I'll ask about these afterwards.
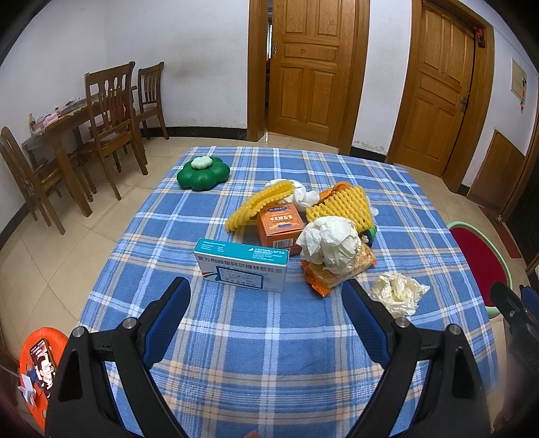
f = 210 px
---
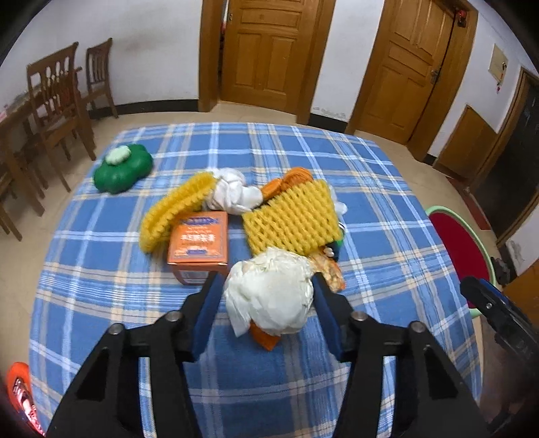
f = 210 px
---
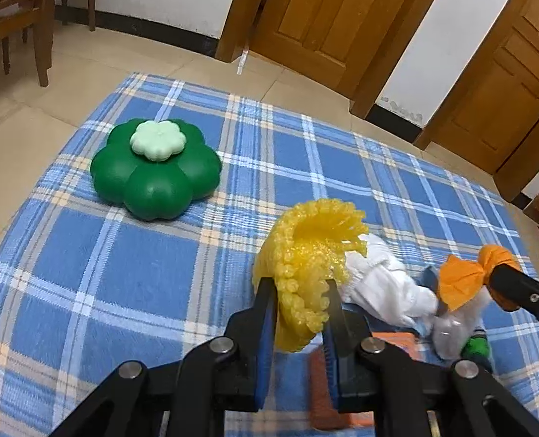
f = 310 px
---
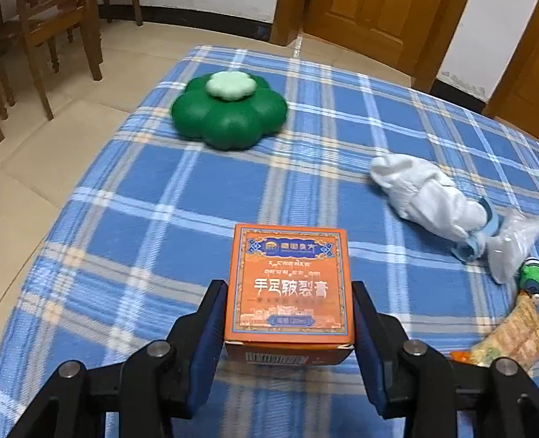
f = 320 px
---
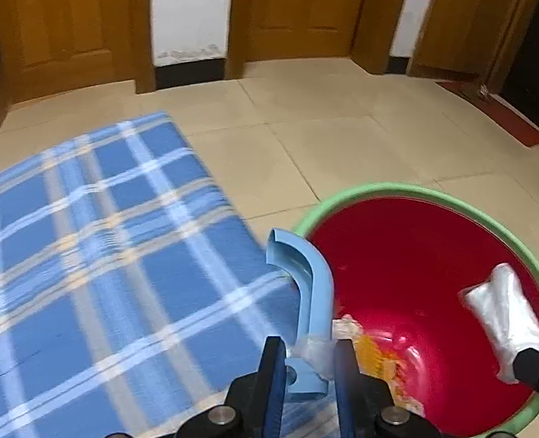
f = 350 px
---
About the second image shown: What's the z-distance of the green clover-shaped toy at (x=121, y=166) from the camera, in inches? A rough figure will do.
Close to 9 inches.
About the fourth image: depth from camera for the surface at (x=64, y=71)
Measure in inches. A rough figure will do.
I'd estimate 53 inches.
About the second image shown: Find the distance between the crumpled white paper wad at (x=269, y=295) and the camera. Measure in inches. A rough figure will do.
Approximately 4 inches.
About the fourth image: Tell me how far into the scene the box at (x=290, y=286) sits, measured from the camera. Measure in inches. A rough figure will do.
Depth: 4 inches.
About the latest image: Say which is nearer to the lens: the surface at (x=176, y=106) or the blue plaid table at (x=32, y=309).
The blue plaid table at (x=32, y=309) is closer.
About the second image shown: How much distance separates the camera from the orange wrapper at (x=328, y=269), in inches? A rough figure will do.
7 inches or so.
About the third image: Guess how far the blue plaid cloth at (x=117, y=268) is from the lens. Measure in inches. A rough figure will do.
6 inches or so.
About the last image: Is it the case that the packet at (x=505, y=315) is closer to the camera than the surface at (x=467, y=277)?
yes
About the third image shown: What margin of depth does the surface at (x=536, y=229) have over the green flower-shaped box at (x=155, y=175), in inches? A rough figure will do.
Roughly 59 inches.
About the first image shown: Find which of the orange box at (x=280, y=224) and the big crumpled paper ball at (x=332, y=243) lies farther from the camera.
The orange box, I'd say.
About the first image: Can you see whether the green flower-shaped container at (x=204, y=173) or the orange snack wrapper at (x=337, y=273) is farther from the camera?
Probably the green flower-shaped container.
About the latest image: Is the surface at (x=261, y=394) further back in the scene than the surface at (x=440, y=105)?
no
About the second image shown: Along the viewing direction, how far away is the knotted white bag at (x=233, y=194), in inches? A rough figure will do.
The camera is 7 inches from the knotted white bag at (x=233, y=194).
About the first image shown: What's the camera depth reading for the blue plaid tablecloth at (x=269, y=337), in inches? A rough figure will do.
I'd say 7 inches.
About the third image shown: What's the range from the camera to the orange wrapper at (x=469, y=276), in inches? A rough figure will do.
I'd estimate 7 inches.
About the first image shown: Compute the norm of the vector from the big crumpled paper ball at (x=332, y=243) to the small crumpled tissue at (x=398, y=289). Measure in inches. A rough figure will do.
My estimate is 4 inches.
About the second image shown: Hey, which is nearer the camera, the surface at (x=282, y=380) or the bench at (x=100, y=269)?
The surface at (x=282, y=380).
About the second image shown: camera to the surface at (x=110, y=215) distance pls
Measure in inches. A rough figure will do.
About 8 inches from the camera.
